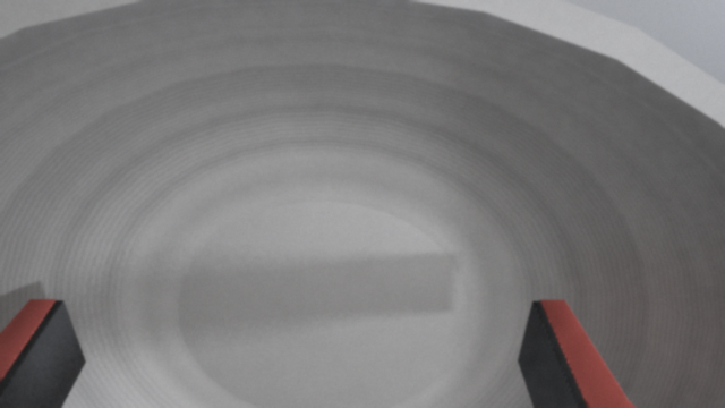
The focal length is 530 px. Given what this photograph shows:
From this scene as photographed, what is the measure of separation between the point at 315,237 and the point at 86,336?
5.4 centimetres

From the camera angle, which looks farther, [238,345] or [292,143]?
[238,345]

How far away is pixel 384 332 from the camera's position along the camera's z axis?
0.397 ft

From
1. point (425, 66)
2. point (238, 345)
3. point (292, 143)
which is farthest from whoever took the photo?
point (238, 345)

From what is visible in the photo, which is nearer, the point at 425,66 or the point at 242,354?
the point at 425,66

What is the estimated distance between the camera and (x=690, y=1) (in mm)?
90

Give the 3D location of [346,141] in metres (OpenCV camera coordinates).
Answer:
(-0.003, -0.011, 0.094)

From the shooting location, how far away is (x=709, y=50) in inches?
3.71

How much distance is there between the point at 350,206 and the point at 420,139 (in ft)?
0.069

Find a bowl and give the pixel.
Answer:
(358, 198)

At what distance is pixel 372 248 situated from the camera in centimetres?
10.9

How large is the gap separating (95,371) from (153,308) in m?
0.020

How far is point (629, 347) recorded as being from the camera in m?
0.106

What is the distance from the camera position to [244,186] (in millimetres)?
100

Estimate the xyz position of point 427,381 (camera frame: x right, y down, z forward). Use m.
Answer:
(0.016, 0.043, 0.130)

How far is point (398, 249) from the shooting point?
0.109 metres

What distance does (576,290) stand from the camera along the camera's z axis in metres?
0.107
